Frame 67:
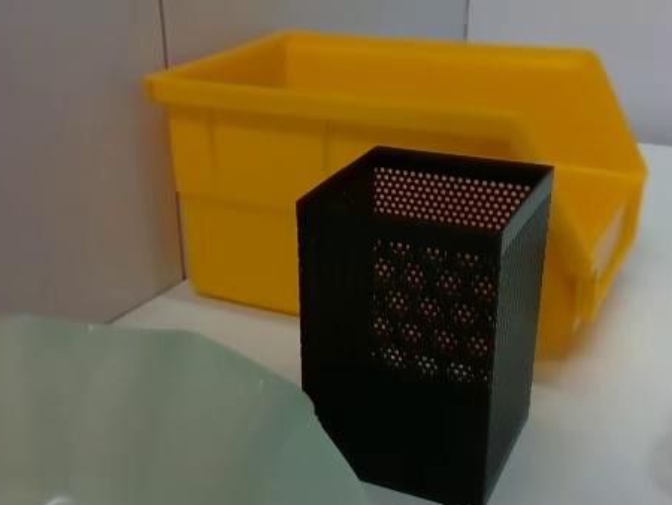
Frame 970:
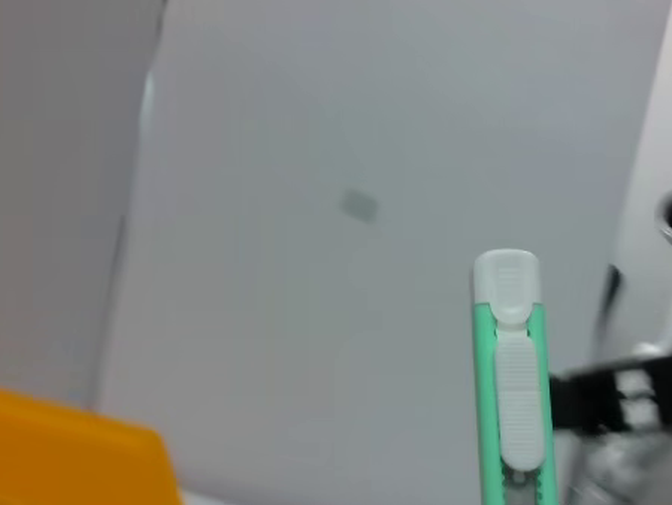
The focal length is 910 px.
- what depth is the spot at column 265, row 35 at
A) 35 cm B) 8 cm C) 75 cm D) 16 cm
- C)
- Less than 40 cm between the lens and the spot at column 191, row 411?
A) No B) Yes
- A)
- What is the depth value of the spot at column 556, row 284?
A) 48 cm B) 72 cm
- B)
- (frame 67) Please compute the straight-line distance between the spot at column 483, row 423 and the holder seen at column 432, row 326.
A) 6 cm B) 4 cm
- B)
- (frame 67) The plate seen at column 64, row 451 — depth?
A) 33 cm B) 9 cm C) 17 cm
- A)
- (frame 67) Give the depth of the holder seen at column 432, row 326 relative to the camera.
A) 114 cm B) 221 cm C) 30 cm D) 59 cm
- C)
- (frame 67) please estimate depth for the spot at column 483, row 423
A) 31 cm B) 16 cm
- A)
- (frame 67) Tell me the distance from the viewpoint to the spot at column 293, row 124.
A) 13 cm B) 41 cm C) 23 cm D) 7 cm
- B)
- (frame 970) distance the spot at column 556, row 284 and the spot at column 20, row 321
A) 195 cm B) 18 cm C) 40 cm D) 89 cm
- C)
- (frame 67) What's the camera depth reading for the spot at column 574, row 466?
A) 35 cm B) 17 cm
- A)
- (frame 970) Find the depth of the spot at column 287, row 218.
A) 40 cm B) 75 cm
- B)
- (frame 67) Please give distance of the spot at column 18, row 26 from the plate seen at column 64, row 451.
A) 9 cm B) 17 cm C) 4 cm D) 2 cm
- B)
